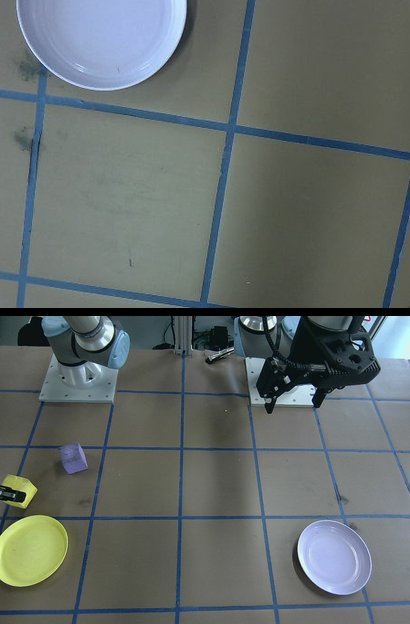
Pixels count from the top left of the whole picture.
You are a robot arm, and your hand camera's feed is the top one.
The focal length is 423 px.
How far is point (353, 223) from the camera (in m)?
0.549
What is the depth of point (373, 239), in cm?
55.1
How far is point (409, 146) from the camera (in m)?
0.536
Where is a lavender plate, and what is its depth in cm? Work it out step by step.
Location: (103, 15)
Edge pixels: (17, 18), (186, 18)
Apparent size = 186 - 17 = 169 px
Actual size ≈ 19.5 cm
Depth = focal length · actual size / apparent size = 423 · 19.5 / 169 = 48.8 cm
